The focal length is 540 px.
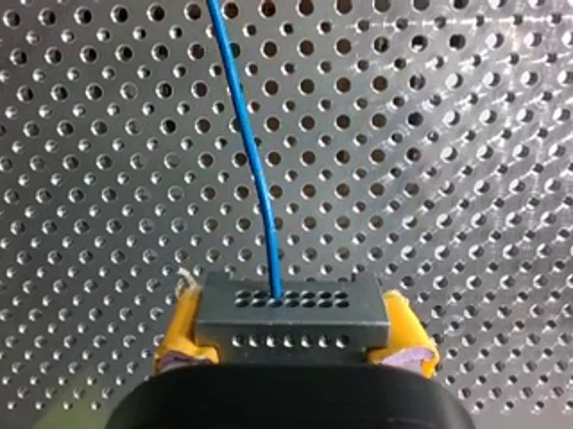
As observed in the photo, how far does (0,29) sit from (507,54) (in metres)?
0.276

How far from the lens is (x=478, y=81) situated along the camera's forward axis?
29.7 centimetres

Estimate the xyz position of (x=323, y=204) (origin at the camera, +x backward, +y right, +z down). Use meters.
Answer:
(-0.326, 0.022, -0.006)

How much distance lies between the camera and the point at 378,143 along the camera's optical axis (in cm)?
31.0

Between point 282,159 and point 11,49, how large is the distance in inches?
6.38

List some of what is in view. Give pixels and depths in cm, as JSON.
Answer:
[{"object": "holey table", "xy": [484, 179], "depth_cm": 31.3}, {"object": "grey connector", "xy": [289, 310], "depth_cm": 12.7}]

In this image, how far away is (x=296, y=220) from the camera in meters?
0.325

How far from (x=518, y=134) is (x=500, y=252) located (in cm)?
7.1

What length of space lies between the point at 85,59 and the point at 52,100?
0.031 meters

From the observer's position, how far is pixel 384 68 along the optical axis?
29.7 centimetres

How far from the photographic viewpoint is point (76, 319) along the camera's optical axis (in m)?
0.352

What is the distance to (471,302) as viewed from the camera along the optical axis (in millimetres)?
336

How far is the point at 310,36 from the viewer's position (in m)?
0.294

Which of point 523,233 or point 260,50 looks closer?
point 260,50

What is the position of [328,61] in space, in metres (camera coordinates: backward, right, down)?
(-0.299, 0.023, -0.084)

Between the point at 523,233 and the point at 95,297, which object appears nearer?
the point at 523,233

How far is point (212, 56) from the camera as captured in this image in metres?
0.299
